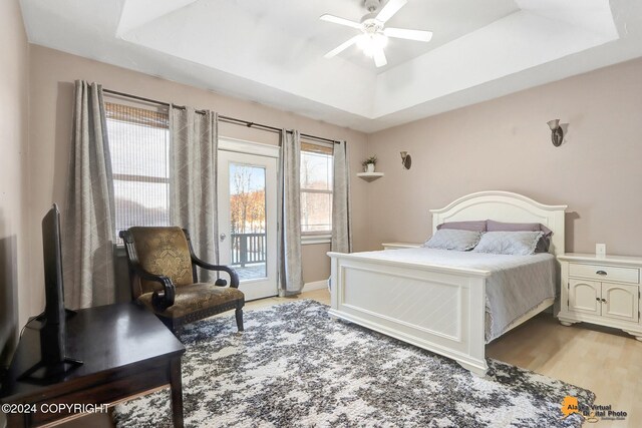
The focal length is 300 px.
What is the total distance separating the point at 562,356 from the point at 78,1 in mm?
4524

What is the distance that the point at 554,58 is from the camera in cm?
294

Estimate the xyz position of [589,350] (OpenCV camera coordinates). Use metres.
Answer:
(2.22, 1.13, 2.52)

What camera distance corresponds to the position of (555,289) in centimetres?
317

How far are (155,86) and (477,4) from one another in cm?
336

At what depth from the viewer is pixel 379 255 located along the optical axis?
309 centimetres

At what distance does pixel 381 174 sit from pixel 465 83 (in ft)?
6.24

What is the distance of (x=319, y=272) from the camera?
4.75m

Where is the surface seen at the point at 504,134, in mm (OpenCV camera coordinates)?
(2316, -1002, 3848)

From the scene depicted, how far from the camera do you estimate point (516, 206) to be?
3.65m

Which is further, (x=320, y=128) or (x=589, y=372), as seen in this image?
(x=320, y=128)

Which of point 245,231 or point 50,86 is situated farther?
point 245,231

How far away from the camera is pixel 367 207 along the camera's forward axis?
5.48 metres

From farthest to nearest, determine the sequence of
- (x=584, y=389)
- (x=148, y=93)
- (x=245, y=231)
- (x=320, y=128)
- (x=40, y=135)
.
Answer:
(x=320, y=128) → (x=245, y=231) → (x=148, y=93) → (x=40, y=135) → (x=584, y=389)

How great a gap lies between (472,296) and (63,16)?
3.67 meters

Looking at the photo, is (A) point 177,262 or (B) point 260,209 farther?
(B) point 260,209

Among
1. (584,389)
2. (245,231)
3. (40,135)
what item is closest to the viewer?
(584,389)

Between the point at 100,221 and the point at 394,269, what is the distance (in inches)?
107

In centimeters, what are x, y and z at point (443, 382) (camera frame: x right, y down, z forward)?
(81, 111, 200)

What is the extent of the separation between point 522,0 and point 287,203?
3227 mm

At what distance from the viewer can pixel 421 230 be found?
15.4 feet

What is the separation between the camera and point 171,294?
2.40 meters

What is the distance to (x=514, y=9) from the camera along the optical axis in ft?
9.87
